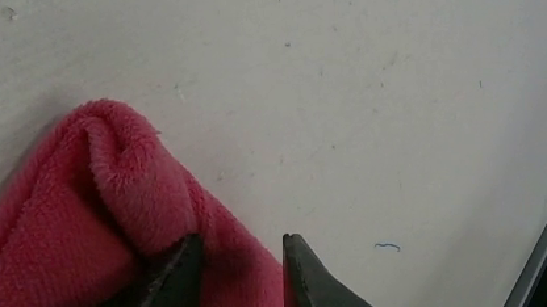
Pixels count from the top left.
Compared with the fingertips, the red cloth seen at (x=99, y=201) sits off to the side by 1.4 in left.
